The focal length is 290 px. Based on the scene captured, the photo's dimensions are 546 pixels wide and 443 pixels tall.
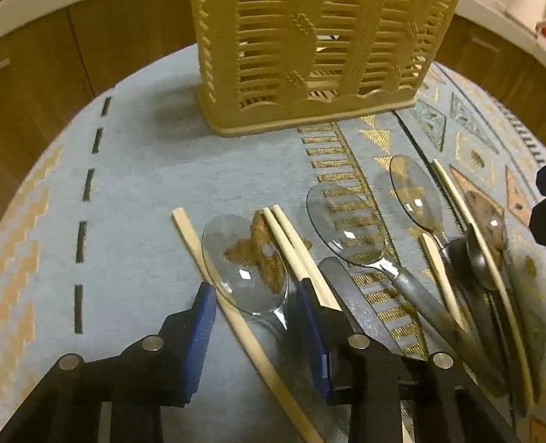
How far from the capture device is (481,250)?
0.152 metres

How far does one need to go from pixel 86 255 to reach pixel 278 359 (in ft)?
0.372

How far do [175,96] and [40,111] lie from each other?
326 millimetres

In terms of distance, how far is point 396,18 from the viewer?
0.129m

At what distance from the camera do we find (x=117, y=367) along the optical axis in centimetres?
6.3

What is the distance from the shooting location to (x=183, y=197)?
15.3 centimetres

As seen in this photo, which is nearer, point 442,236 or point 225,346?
point 225,346

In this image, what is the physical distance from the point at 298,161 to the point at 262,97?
4.5 centimetres

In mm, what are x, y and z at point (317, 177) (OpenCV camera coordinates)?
(27, -26, 167)

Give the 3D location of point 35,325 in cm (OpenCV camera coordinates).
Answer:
(-12.8, 5.8, 10.7)

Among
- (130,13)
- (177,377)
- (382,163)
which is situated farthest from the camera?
(130,13)

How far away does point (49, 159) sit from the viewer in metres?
0.160

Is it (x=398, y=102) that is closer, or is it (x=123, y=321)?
(x=123, y=321)

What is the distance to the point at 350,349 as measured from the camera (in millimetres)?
75

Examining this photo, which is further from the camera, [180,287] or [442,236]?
[442,236]

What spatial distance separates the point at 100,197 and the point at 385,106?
0.216m

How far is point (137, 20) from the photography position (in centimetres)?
27.2

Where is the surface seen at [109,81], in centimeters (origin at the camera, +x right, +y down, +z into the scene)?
(-24.2, -21.0, 33.6)

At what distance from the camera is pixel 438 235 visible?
0.155 meters

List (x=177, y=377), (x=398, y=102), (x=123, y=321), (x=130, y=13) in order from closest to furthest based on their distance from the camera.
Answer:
(x=177, y=377), (x=123, y=321), (x=398, y=102), (x=130, y=13)

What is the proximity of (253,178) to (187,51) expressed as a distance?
0.581ft

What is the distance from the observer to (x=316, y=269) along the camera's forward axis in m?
0.136

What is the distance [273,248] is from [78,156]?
5.95 inches
